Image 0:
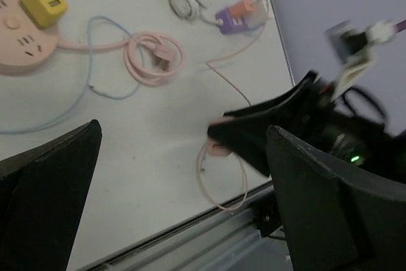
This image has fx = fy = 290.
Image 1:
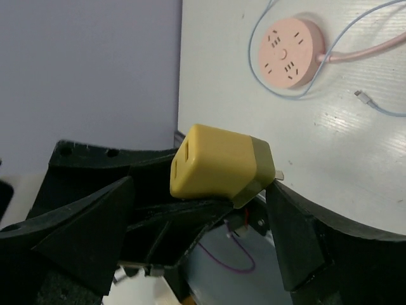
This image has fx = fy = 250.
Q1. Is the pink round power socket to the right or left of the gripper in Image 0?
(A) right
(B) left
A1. B

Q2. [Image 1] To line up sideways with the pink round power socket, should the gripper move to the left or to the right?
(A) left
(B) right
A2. B

